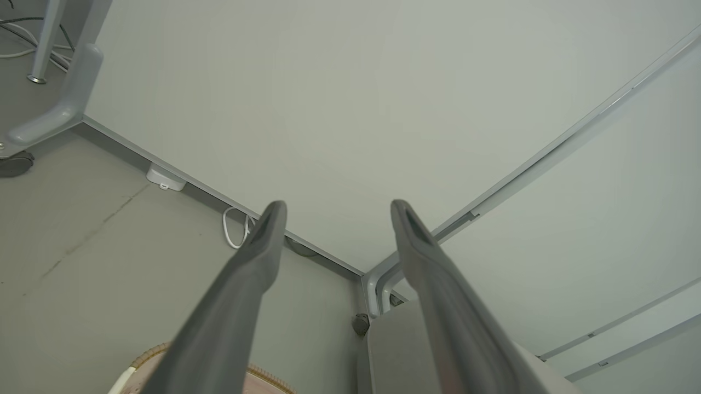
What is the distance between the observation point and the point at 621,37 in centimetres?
58.0

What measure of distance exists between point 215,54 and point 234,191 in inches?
13.72

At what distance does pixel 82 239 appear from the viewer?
0.50 meters

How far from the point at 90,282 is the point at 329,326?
58.2cm

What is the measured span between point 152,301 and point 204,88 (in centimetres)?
46.2

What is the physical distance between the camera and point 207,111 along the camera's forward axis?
2.023ft

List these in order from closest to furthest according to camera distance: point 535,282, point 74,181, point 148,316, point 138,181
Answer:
point 148,316
point 74,181
point 138,181
point 535,282

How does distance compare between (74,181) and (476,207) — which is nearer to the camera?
(74,181)

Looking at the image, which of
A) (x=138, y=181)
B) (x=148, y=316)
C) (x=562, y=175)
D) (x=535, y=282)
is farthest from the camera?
(x=535, y=282)

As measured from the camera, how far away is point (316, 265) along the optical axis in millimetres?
942

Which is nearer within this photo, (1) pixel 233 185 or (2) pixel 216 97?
(2) pixel 216 97

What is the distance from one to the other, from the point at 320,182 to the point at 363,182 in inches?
4.75

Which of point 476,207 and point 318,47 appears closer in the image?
point 318,47

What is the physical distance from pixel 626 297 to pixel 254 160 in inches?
66.27

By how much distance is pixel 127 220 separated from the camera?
23.33 inches

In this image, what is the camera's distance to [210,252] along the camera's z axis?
688mm

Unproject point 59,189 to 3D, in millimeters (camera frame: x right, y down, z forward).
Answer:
(-613, 3, 530)

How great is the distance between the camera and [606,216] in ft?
2.89

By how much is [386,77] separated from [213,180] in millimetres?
517

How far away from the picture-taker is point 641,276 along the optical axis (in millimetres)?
1081

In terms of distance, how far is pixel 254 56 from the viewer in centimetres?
56.2

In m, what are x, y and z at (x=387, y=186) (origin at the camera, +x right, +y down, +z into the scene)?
(0.103, -0.005, 0.768)

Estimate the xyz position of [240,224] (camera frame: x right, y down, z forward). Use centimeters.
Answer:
(-34.1, 11.2, 82.1)
